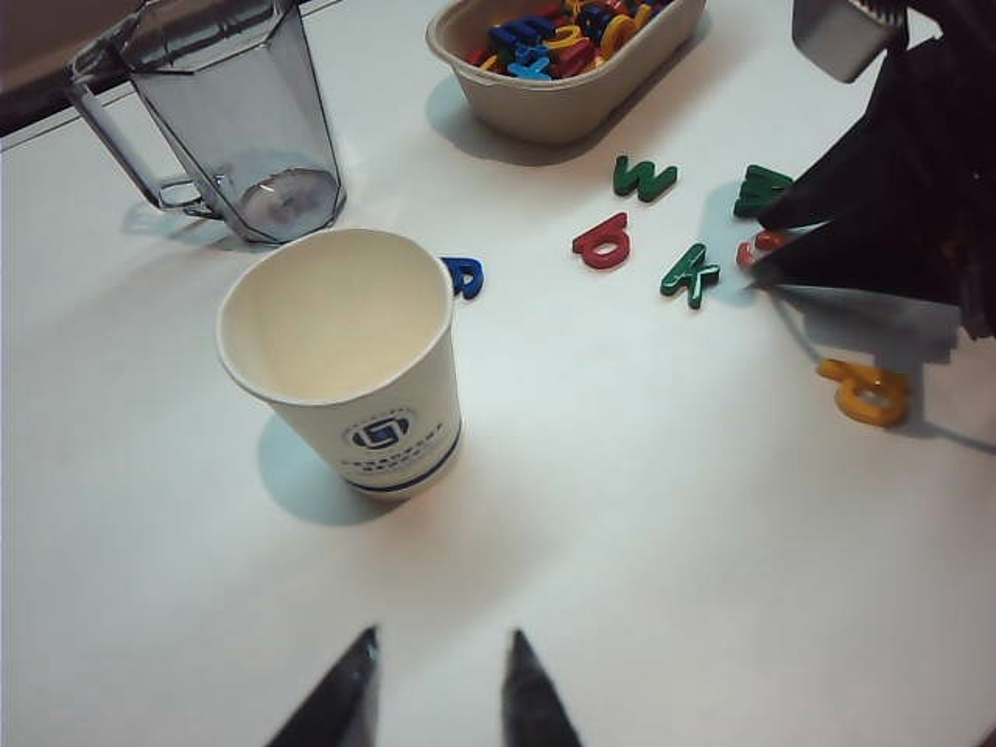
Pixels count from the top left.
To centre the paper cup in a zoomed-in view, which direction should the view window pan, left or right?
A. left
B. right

A.

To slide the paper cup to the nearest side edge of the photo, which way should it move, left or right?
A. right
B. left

B.

